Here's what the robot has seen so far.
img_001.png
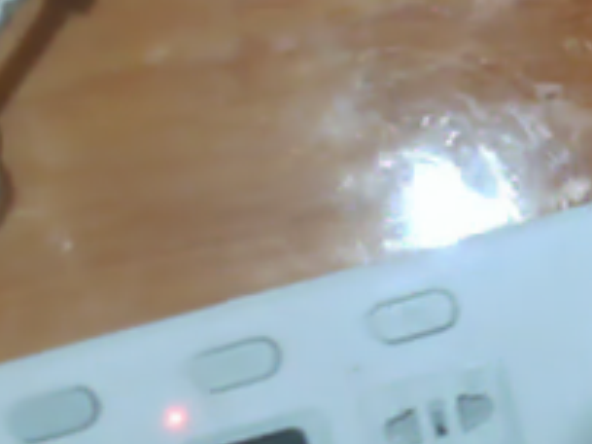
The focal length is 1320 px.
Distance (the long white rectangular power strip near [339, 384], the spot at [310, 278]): 2.5 cm
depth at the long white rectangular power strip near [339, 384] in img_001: 30.5 cm
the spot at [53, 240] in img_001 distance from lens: 35.2 cm
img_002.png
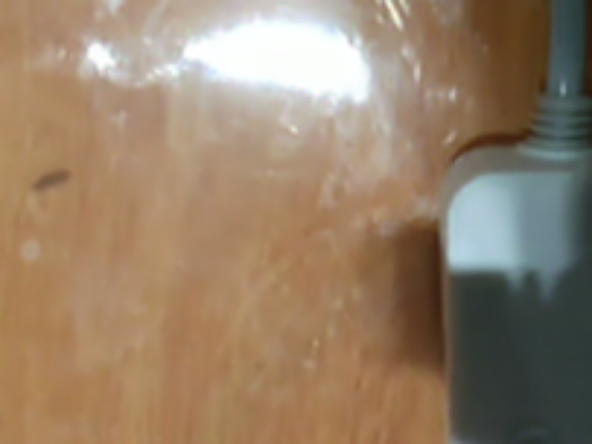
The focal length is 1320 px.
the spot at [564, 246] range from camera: 23.5 cm
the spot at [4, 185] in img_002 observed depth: 27.1 cm
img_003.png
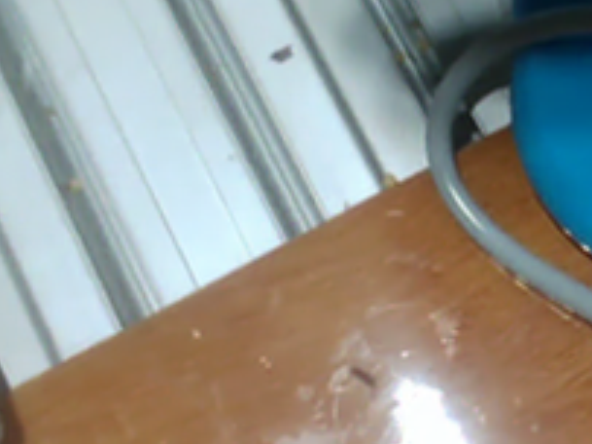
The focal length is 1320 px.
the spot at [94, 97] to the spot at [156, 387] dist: 7.7 cm
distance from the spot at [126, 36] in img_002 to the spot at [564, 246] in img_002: 9.4 cm
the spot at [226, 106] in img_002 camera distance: 26.4 cm
